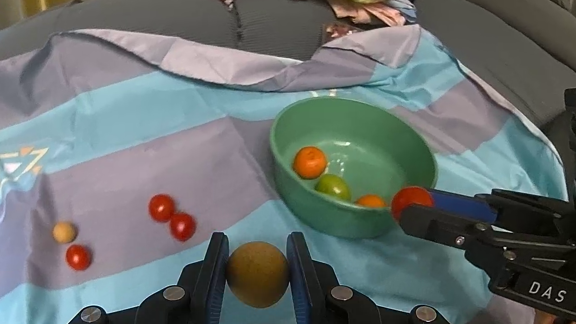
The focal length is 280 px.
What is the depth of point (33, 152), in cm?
36.3
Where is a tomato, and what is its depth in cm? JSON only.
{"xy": [161, 208], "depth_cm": 28.9}
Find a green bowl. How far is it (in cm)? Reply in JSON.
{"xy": [369, 146], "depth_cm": 39.2}
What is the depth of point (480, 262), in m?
0.096
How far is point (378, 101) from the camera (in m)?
0.561
